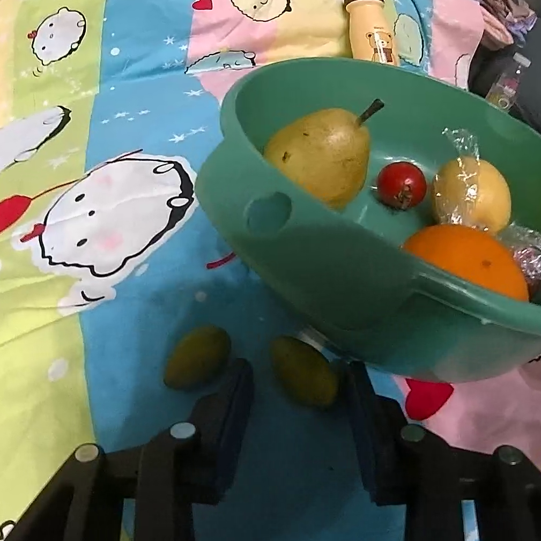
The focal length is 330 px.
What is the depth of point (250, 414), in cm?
11.3
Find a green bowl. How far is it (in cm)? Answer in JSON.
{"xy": [357, 280], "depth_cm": 6.7}
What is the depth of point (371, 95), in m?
0.192
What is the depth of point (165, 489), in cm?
5.4
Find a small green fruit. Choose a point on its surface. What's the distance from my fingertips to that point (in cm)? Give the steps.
Where the fingertips would meet: at (304, 372), depth: about 13.1 cm
Small green fruit: at (304, 371), depth: about 11.4 cm
Ahead = object depth - fingertip depth = 11.4 - 13.1 = -1.7 cm
Right of the fingertips: about 0.0 cm
Down from the fingertips: about -0.5 cm
Total distance = sqrt(ahead^2 + right^2 + down^2) = sqrt((-1.7)^2 + 0.0^2 + (-0.5)^2) = 1.8 cm
